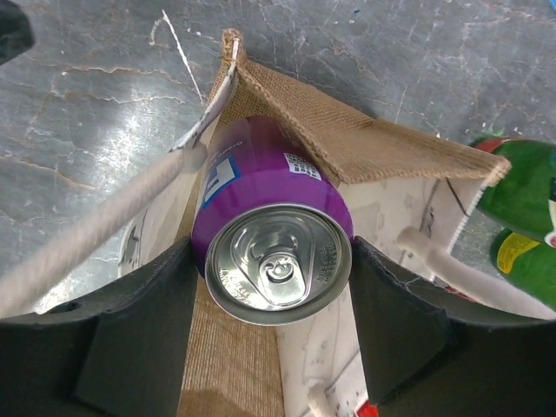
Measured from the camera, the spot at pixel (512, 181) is 0.238 metres away.
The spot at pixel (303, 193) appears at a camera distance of 0.120 metres.
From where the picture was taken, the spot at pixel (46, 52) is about 0.242 metres away.
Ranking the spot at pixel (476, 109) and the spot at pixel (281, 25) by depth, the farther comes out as the spot at pixel (476, 109).
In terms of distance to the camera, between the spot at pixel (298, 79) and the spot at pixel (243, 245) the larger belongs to the spot at pixel (298, 79).
